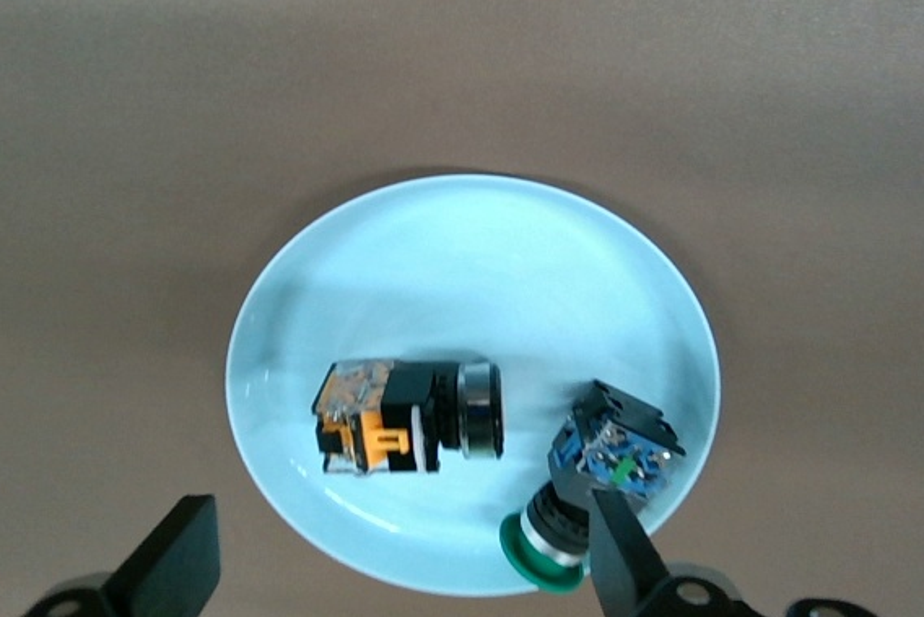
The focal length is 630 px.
**Question:** My fingers vs the light blue plate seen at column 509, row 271: how far apart, left to right? I need it in cm.
**Answer:** right 3.3 cm

**Question:** If we only count the gripper's forward direction, how far is the light blue plate from the fingertips? I need it in cm.
**Answer:** 7.6 cm

**Question:** Does the hand have to go higher or lower in its camera image to point at the light blue plate?
**Answer:** up

